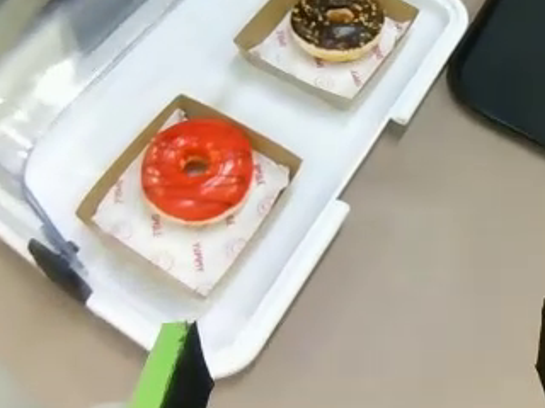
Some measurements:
If the picture were gradually cropped from its right side, which of the red-glazed donut near (198, 162) or the crumb-topped chocolate donut near (339, 17) would survive longer?
The red-glazed donut.

If the photo were rotated 180 degrees, would the crumb-topped chocolate donut near (339, 17) be to the left or right of the red-glazed donut near (198, 162)?
Left.

